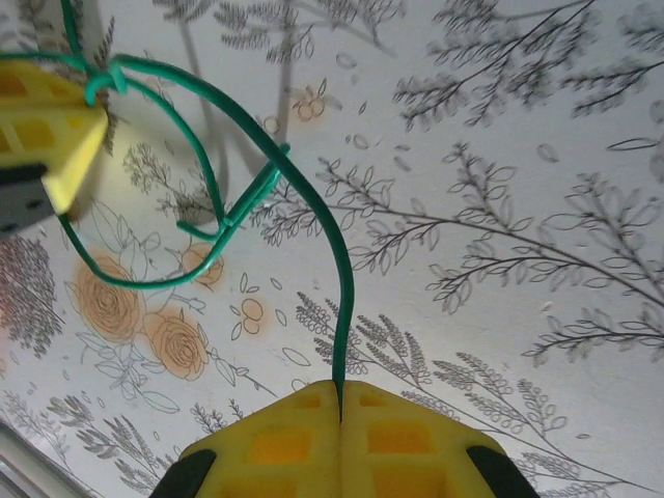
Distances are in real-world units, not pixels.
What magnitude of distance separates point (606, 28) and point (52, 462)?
0.30m

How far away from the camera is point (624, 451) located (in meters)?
0.11

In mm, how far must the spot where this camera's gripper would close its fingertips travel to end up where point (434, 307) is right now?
43

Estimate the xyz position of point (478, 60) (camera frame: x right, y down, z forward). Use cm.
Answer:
(3.7, -4.9, 10.4)

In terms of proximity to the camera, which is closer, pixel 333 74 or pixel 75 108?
pixel 333 74

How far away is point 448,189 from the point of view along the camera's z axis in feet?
0.37

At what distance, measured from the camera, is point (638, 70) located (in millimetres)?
92

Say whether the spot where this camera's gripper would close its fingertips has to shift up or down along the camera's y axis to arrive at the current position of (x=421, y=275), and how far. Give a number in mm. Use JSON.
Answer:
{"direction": "up", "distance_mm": 28}

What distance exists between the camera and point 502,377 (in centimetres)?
11.6

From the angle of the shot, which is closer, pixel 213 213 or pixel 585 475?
pixel 585 475

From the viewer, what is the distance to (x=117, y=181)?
16.0 cm

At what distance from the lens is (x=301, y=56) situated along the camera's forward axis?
12.2cm

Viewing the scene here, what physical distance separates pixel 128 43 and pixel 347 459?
0.16 metres

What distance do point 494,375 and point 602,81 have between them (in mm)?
81

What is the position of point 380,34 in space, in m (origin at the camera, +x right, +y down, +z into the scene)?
(0.013, -0.060, 0.112)

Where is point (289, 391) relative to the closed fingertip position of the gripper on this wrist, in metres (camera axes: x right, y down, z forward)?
(-0.017, 0.016, 0.052)

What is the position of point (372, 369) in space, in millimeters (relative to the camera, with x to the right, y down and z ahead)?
(12, 39, 131)

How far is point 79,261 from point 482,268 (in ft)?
0.55

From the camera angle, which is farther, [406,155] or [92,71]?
[92,71]

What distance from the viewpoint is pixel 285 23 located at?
0.399 feet

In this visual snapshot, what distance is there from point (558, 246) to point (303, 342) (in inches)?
3.32

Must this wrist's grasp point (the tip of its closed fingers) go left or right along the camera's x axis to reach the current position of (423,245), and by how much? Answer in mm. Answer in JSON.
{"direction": "right", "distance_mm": 25}

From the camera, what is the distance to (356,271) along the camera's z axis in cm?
12.7

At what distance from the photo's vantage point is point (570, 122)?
0.10m

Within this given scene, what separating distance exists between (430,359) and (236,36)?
11.9 cm
